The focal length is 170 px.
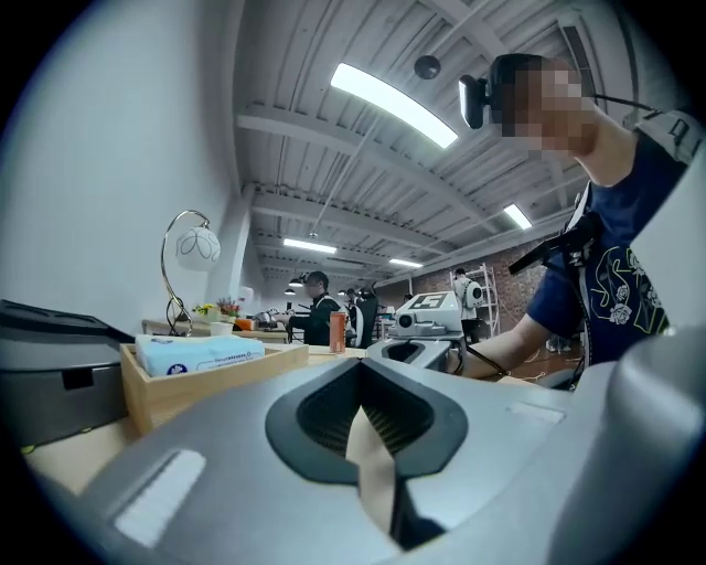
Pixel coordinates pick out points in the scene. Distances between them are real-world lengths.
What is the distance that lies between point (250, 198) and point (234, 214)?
41.3cm

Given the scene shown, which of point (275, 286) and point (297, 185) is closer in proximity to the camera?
point (297, 185)

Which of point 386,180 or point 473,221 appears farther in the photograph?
point 473,221

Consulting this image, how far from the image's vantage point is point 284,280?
4764 millimetres

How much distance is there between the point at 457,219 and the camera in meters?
3.364

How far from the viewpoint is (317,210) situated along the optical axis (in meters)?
3.042

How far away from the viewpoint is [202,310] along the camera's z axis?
1073 millimetres

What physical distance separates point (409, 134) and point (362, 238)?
9.002 feet

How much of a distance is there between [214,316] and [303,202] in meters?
2.594

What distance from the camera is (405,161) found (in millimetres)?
2014

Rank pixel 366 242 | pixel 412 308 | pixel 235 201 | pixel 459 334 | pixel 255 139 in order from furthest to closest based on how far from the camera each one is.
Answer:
pixel 366 242, pixel 235 201, pixel 255 139, pixel 412 308, pixel 459 334

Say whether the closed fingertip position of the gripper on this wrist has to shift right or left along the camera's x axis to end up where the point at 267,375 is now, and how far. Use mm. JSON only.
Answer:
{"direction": "left", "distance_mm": 109}

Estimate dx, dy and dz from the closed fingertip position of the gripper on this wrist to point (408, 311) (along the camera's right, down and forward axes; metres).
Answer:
(0.066, -0.012, 0.110)

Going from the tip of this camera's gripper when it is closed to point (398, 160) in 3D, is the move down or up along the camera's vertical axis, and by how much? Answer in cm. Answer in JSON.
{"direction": "up", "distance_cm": 171.0}

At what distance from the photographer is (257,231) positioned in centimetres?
391.6

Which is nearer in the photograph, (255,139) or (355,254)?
(255,139)

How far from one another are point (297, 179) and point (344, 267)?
9.887ft

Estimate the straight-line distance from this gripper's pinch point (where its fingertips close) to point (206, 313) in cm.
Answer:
155.7

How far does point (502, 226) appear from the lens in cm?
335.6

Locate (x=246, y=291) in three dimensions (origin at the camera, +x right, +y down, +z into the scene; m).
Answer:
(-1.895, 0.185, 2.625)

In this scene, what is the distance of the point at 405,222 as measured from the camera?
3688 mm

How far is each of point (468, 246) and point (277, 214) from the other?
475.5cm

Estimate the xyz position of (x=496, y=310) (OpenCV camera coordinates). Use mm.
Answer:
(3799, 783, 3623)

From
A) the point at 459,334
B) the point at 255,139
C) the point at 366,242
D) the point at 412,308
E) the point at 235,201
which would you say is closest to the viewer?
the point at 459,334

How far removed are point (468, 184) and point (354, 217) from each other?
90.43 inches

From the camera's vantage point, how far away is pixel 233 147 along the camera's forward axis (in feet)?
4.888

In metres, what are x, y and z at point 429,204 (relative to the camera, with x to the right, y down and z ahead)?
(1.515, -1.552, 3.027)
